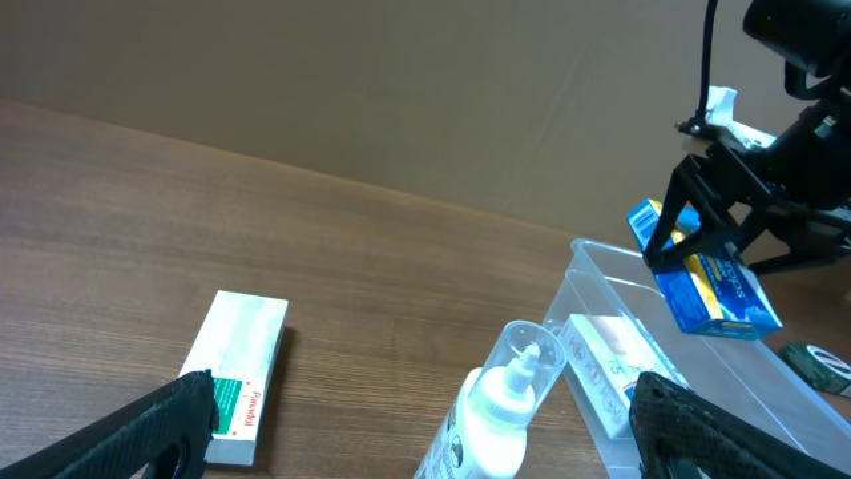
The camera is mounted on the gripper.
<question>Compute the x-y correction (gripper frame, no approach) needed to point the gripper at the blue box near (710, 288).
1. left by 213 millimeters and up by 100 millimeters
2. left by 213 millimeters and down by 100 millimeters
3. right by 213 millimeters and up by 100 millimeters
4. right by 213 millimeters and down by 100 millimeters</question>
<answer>4.</answer>
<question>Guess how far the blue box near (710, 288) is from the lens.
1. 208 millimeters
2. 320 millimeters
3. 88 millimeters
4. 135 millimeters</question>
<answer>2.</answer>
